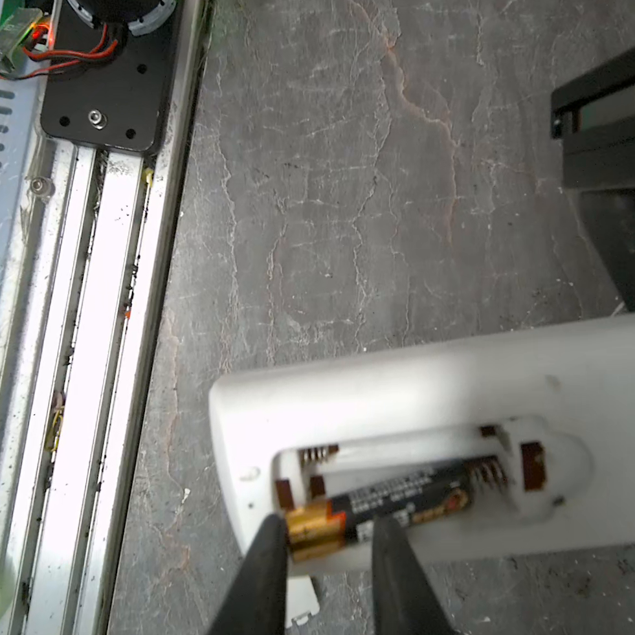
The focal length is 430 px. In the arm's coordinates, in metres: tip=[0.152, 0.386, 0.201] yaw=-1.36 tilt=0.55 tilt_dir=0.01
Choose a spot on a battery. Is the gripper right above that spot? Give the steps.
Battery: pixel (429, 494)
Spot straight below the gripper: (325, 530)
Offset right in the picture ≈ 0.024 m
Offset up in the picture ≈ 0.007 m
Picture right, in the arm's axes = (cos(yaw), sin(yaw)) = (cos(-1.36), sin(-1.36)) = (0.209, -0.978)
Picture up, in the arm's axes = (-sin(yaw), cos(yaw)) = (0.978, 0.209)
Move = offset right · picture right + offset up · picture up = 0.024 · (0.209, -0.978) + 0.007 · (0.978, 0.209) = (0.012, -0.022) m
New position = tip + move = (0.152, 0.386) + (0.012, -0.022) = (0.164, 0.364) m
Length of the move = √(0.012² + (-0.022)²) = 0.025 m
Lined up (within 0.02 m)? 0.025 ≥ 0.02, so no
